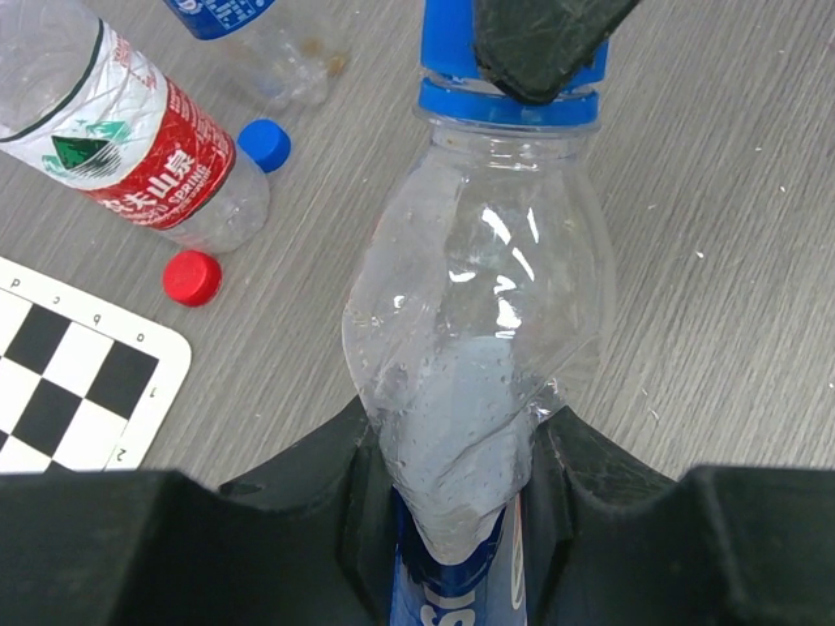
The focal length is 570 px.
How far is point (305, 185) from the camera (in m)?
0.327
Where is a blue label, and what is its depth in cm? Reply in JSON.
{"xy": [470, 594], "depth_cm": 11.0}
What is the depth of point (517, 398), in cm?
9.3
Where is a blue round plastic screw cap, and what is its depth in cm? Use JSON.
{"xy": [262, 137], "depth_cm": 32.9}
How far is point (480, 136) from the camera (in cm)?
8.7
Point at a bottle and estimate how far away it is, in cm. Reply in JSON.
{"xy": [31, 77], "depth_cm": 19.2}
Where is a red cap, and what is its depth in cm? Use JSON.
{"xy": [193, 273], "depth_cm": 31.3}
